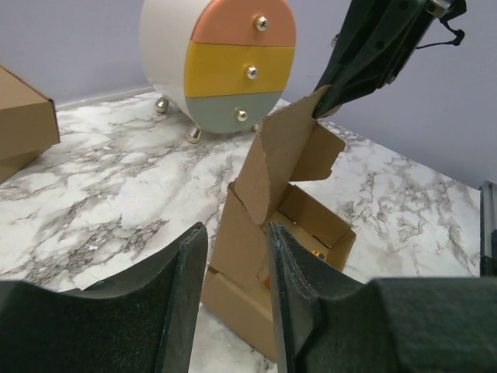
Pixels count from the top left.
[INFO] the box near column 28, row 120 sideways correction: left: 25.6 centimetres
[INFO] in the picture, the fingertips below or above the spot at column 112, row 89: below
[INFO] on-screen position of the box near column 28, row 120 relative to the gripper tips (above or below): above
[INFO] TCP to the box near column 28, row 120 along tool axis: 21.5 centimetres
